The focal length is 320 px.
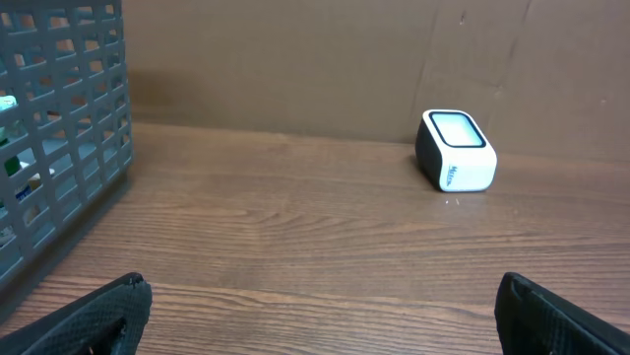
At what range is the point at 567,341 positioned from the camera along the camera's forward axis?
0.221 feet

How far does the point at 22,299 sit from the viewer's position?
0.27 m

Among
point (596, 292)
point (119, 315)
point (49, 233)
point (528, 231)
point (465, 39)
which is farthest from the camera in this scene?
point (465, 39)

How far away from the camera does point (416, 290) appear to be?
0.31 m

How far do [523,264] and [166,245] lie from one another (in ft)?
1.29

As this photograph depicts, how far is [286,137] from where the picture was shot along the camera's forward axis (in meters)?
0.61

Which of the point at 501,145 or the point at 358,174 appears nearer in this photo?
the point at 358,174

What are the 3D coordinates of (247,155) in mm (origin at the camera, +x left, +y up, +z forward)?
(115, 39, 539)

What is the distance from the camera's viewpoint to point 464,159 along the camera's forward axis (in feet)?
1.51

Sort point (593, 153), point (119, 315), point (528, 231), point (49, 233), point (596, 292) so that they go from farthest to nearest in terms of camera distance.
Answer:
1. point (593, 153)
2. point (528, 231)
3. point (596, 292)
4. point (49, 233)
5. point (119, 315)

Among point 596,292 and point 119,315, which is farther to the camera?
point 596,292

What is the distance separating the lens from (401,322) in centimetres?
28.1

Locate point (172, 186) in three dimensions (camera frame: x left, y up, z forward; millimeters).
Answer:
(197, -12, 439)

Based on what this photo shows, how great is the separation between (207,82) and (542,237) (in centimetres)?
59.1

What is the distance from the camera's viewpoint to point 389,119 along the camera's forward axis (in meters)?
0.61

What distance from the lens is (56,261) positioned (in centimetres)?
30.5

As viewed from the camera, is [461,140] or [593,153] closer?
[461,140]

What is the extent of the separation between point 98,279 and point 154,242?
61 millimetres

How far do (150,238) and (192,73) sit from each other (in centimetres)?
36.2

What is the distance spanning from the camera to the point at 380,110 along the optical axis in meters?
0.61

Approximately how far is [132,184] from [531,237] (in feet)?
1.74

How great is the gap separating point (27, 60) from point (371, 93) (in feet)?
1.59

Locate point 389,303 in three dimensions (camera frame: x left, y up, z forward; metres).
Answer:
(-0.068, -0.117, 0.299)
